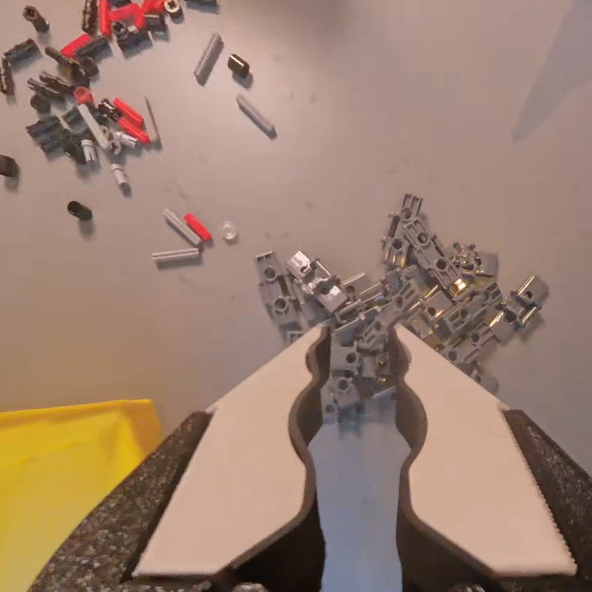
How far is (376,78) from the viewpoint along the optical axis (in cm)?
23.6

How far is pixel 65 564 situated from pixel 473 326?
0.628 ft

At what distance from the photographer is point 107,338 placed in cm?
23.6

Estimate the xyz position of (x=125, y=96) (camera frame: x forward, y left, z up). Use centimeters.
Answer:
(25.3, 8.2, 9.7)

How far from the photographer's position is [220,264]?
233 mm

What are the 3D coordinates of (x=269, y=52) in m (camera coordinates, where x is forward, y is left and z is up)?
(0.246, 0.009, 0.121)

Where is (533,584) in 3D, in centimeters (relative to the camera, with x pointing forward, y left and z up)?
(5.0, -3.5, -4.3)

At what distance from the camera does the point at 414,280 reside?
21.1 centimetres

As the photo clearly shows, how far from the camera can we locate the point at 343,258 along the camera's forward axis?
0.736ft

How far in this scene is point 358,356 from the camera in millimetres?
203

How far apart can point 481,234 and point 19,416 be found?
0.211m

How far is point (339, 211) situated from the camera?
0.749 feet

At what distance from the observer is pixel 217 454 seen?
0.274 feet

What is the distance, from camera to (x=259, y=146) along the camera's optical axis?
0.240 metres
